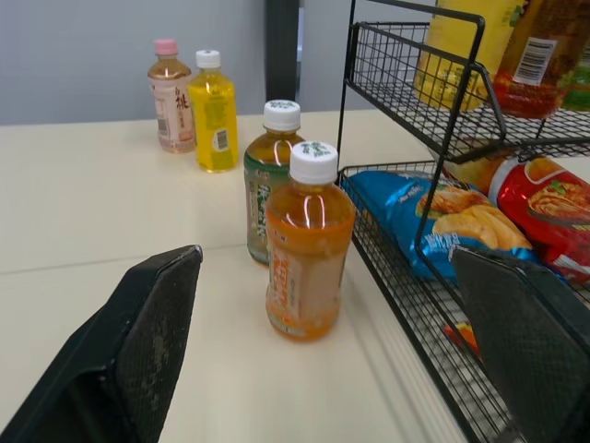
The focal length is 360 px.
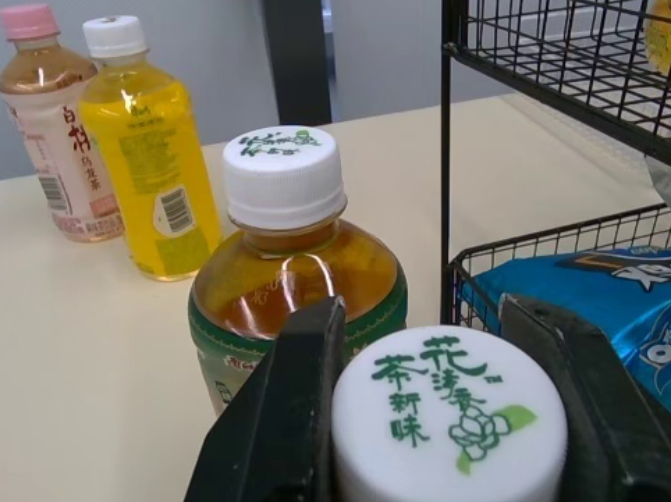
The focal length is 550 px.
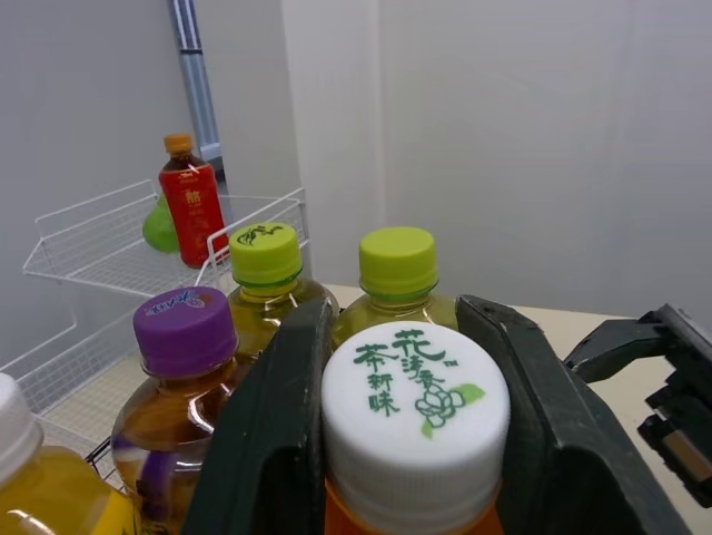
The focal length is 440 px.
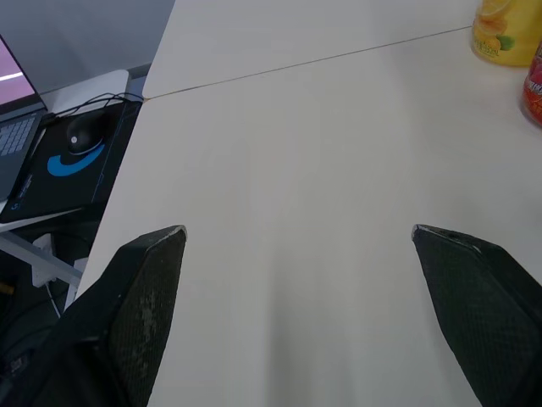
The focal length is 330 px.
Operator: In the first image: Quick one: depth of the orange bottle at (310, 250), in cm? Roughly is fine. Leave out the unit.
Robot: 23
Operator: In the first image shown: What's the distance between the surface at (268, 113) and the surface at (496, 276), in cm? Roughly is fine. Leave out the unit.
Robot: 23
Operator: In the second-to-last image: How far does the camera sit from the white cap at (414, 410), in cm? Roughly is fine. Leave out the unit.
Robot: 7
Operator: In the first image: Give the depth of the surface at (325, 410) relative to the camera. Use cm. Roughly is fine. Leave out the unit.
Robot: 25
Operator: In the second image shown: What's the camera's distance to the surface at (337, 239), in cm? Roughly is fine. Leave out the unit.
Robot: 15
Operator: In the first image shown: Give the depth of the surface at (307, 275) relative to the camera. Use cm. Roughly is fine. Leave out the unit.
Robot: 24
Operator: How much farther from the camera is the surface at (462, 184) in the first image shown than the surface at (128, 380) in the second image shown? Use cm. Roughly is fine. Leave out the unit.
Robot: 5
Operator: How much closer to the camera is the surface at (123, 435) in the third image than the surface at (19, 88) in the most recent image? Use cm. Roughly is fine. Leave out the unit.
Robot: 53
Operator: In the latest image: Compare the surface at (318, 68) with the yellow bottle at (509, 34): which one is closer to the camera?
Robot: yellow bottle at (509, 34)
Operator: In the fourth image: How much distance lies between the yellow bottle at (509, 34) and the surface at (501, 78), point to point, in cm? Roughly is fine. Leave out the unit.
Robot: 3
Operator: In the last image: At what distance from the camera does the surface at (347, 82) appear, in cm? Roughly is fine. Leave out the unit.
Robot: 28
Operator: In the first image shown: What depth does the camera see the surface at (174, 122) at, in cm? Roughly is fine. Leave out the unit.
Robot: 52
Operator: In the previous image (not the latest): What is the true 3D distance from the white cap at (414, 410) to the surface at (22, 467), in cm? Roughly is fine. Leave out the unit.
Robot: 12
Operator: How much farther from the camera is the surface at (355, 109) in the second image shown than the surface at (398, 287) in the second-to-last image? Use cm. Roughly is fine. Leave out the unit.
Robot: 58
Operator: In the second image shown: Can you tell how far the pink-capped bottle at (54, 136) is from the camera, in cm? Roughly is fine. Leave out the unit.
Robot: 36
